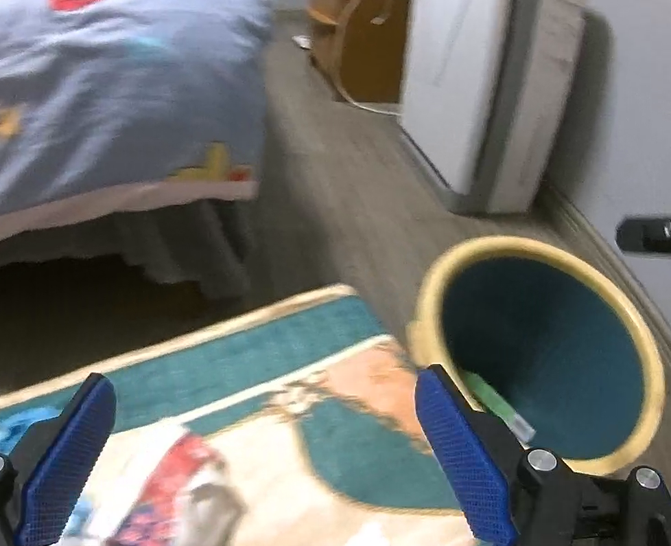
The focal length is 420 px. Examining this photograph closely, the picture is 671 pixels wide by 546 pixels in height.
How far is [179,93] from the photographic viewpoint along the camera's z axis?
33.5 centimetres

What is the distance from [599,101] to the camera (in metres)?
0.734

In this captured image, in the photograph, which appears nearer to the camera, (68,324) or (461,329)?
(461,329)

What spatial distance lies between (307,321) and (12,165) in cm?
34.8

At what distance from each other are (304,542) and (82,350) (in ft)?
1.636

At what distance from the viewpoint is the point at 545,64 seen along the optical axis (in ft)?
2.311

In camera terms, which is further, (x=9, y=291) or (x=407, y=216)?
(x=407, y=216)

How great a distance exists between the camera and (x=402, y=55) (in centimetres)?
124.9

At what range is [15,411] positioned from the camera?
0.244 m

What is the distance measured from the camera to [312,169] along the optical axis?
100.5cm

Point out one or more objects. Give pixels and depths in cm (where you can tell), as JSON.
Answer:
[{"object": "red-and-white wrapper", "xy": [178, 496]}, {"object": "patterned rug", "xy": [335, 351], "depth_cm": 33.6}, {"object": "wooden cabinet", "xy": [363, 29], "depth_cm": 117.3}, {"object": "white appliance", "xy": [486, 70], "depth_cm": 71.2}]

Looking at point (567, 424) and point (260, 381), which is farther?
point (567, 424)

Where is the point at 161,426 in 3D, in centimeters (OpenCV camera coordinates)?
(-12.2, 11.2, 27.2)

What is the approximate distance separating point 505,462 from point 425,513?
0.210m

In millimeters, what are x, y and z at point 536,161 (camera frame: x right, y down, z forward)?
(471, -247, 874)

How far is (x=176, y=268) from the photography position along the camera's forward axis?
1.681 feet

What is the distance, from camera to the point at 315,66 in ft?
5.262

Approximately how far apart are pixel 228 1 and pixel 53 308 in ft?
1.866
